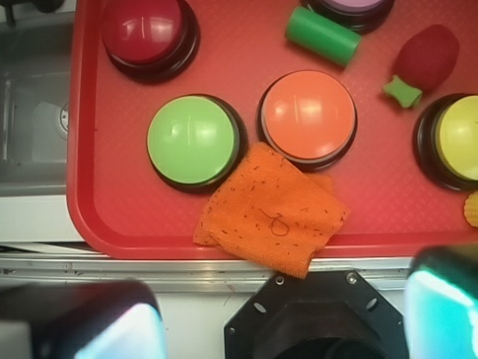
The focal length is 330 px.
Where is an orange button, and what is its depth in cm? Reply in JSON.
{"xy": [308, 114], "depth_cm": 26.9}
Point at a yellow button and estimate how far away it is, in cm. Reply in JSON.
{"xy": [476, 137], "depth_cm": 26.3}
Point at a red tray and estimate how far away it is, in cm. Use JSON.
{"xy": [244, 39], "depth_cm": 29.8}
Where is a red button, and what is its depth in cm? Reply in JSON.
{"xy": [142, 24], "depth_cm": 26.9}
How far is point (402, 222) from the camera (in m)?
0.29
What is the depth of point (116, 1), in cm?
27.2
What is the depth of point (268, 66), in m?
0.30
